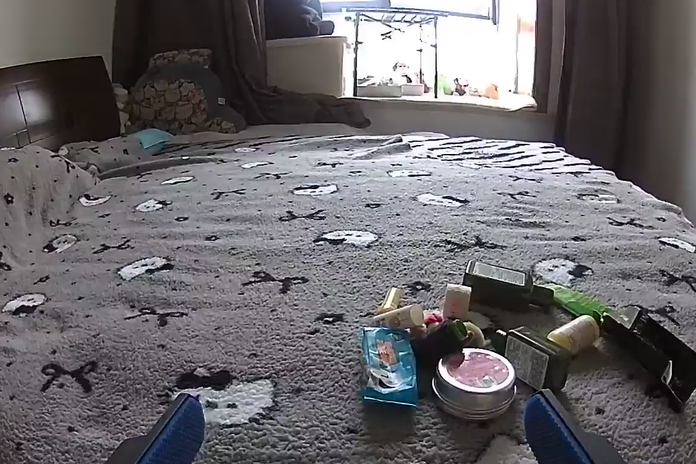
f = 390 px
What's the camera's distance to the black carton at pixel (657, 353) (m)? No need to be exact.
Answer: 0.28 meters.
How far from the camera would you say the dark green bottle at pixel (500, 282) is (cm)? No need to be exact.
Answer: 41 centimeters.
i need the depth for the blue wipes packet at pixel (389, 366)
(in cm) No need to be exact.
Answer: 32 centimeters.
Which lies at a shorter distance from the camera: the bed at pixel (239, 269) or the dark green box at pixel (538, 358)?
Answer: The dark green box.
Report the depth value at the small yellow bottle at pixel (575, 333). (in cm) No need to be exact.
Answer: 34 centimeters.
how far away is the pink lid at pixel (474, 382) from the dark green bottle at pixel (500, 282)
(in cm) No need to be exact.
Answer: 16 centimeters.
